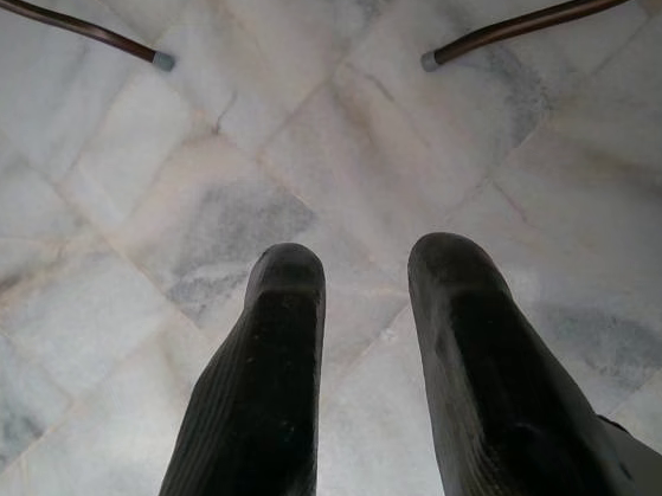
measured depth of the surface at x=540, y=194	64.2 cm
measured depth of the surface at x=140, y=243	76.4 cm
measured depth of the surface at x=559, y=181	63.9 cm
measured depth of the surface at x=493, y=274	8.4 cm
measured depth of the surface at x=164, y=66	78.3 cm
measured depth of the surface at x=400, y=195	68.1 cm
